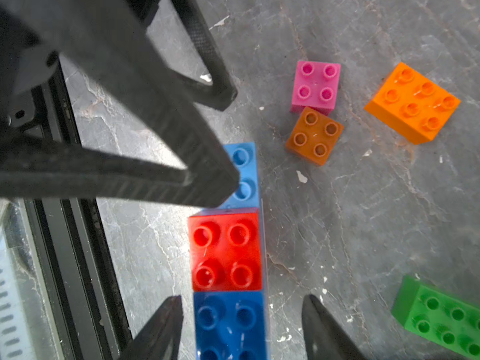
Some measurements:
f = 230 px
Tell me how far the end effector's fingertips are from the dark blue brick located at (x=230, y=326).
I estimate 0.8 cm.

